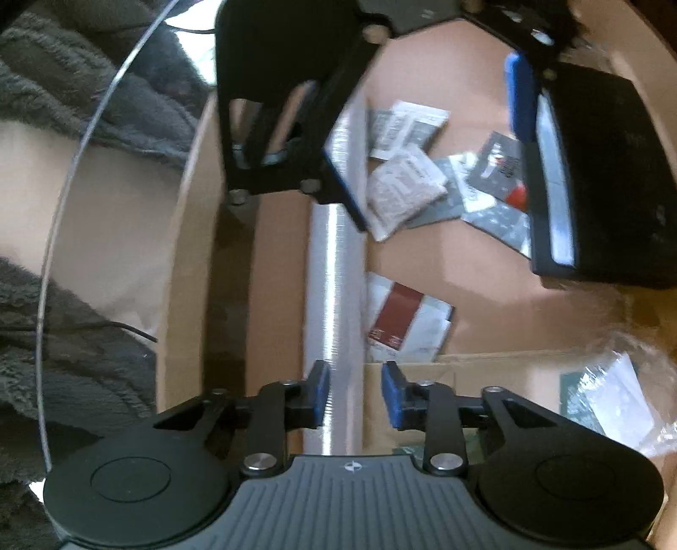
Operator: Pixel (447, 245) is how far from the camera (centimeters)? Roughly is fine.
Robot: 20
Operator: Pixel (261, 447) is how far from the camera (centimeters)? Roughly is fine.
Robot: 6
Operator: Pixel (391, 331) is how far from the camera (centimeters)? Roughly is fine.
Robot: 19
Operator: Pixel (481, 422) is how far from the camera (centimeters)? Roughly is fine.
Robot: 8
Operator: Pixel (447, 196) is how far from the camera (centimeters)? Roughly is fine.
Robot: 20
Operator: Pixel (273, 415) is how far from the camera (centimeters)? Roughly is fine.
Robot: 7
